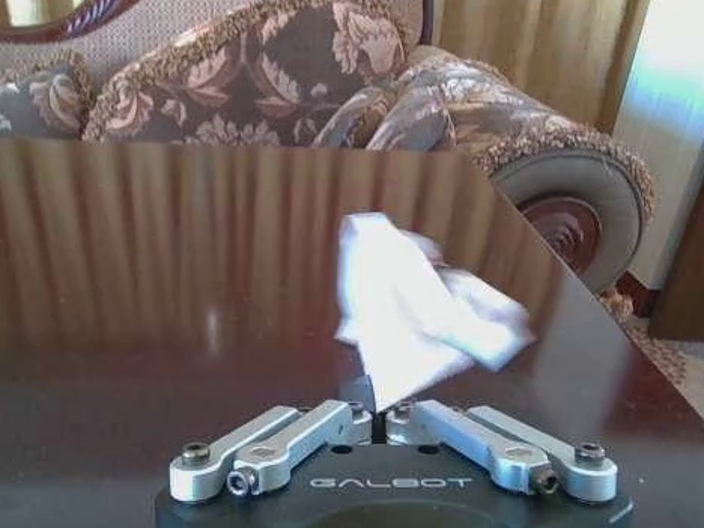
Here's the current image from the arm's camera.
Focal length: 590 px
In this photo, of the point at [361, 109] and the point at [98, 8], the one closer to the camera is the point at [361, 109].
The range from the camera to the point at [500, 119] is 0.95 m.
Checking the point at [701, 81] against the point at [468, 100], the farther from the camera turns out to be the point at [701, 81].
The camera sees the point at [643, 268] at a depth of 1.79 m.
